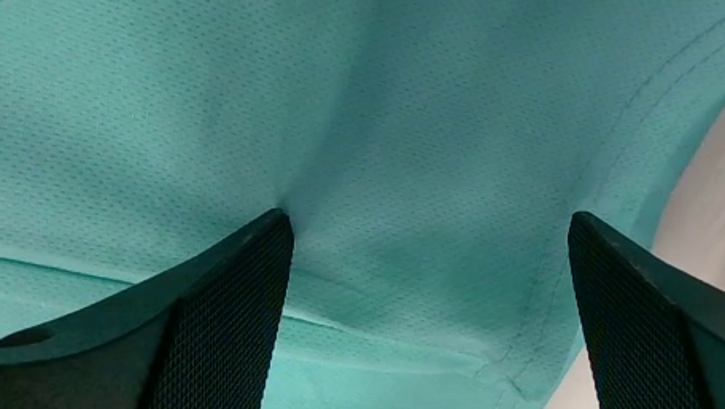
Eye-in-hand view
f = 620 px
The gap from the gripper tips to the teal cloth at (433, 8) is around 2 inches.
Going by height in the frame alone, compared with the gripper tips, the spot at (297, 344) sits lower.
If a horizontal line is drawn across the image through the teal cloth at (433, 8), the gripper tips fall below it.
